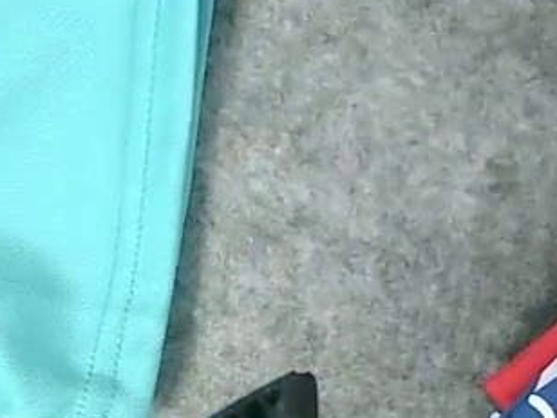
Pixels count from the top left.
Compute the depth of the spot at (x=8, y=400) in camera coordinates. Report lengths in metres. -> 0.238 metres.
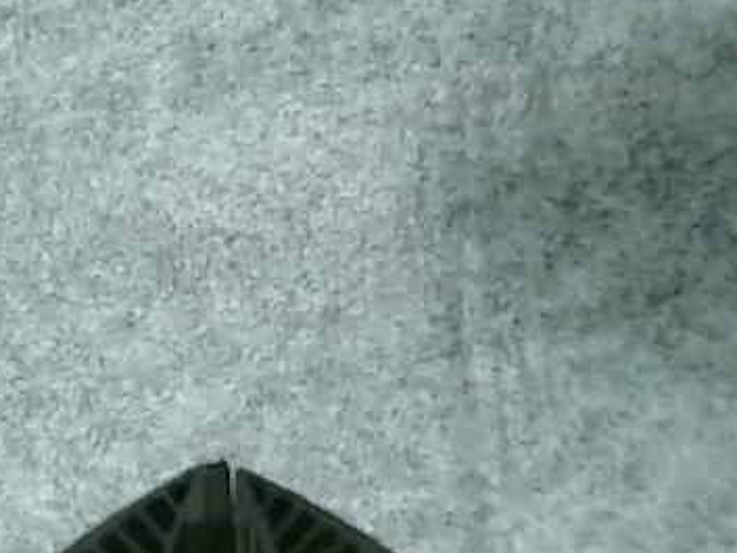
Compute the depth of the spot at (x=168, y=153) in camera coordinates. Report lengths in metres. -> 0.204 metres.
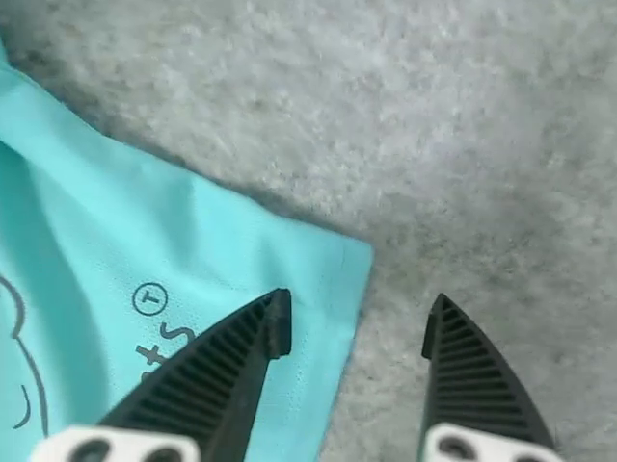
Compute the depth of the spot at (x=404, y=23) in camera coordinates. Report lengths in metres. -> 0.154 metres.
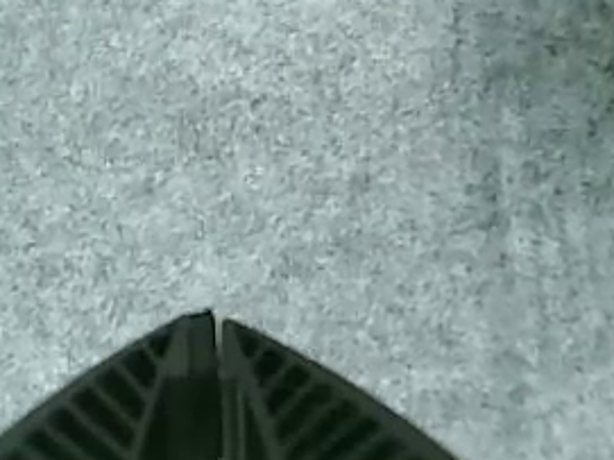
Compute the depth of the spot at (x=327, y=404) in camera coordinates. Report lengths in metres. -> 0.117 metres.
